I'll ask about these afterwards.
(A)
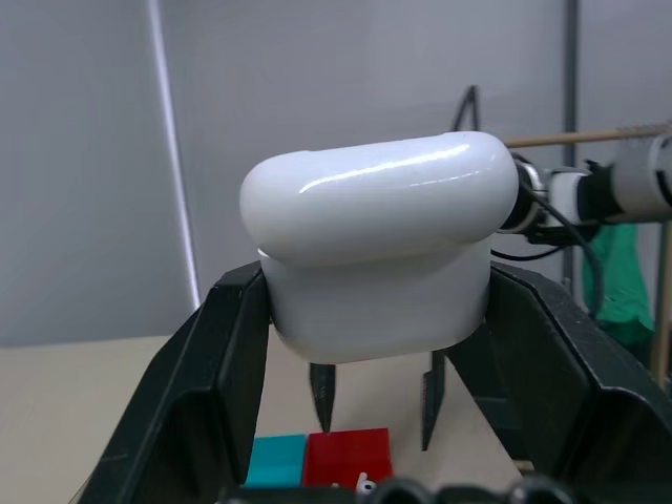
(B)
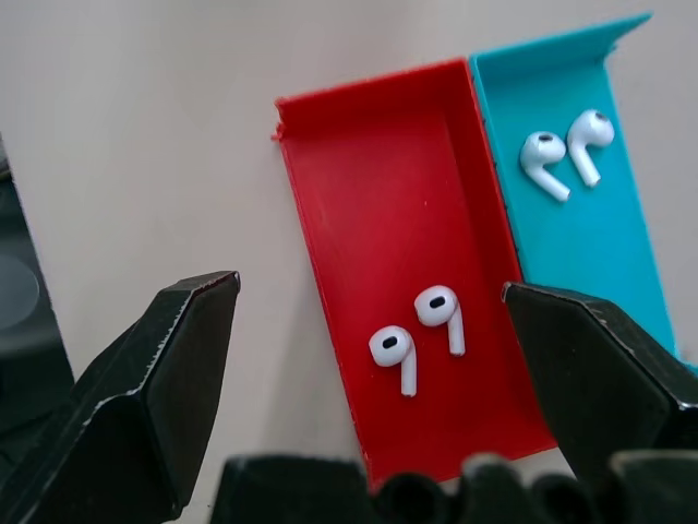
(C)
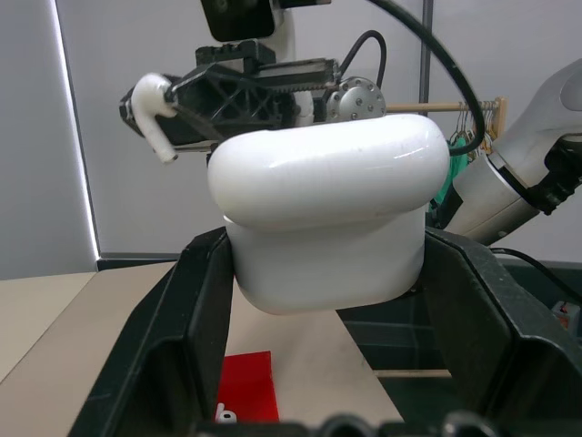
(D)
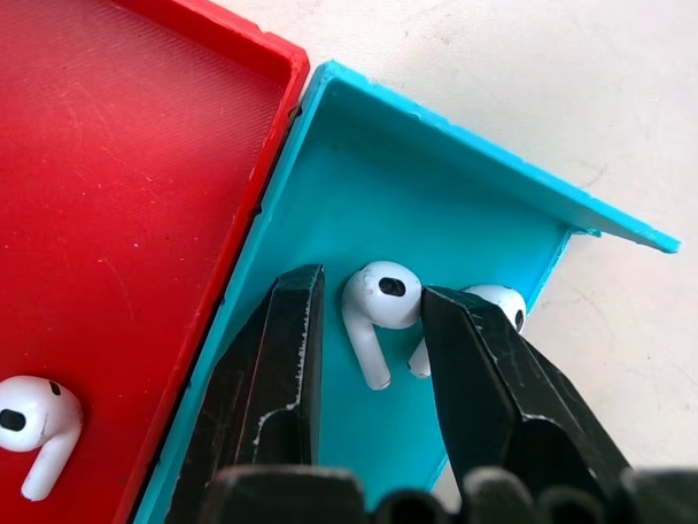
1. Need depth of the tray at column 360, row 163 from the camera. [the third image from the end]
17 cm.
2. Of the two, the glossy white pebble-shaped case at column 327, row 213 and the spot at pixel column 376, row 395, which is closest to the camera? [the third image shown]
The glossy white pebble-shaped case at column 327, row 213.
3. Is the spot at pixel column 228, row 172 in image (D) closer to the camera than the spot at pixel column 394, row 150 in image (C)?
No.
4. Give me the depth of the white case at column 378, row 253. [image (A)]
8 cm.
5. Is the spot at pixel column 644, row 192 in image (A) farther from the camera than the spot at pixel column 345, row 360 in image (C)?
No.
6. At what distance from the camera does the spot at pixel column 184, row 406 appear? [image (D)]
9 cm.
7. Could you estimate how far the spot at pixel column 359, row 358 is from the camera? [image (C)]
38 cm.
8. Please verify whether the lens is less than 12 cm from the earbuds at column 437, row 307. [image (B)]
No.
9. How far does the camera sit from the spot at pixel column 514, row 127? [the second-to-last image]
29 cm.
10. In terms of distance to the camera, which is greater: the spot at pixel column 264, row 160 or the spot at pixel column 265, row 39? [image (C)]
The spot at pixel column 265, row 39.
